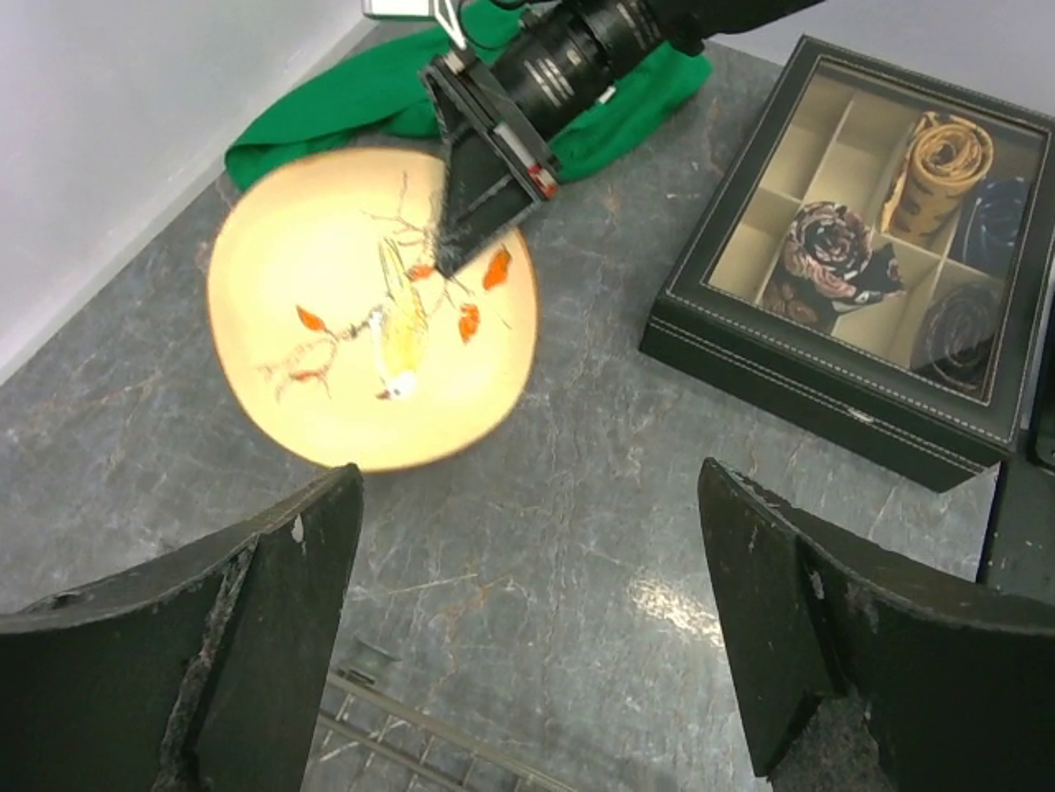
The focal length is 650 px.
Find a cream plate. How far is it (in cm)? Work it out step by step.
Pixel: (379, 363)
Edge pixels: (215, 338), (534, 278)
Span in pixels = √((534 - 215)² + (338 - 278)²) = 325 px
Real span ≈ 20.3 cm
Distance from the camera = focal length × real span / span in pixels = 650 × 20.3 / 325 = 40.6 cm
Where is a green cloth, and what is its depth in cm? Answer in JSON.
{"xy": [375, 89], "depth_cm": 60.7}
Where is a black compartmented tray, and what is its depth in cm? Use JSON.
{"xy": [854, 287], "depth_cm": 46.7}
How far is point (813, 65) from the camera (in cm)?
56.9
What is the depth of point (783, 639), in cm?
9.8
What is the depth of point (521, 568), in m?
0.44
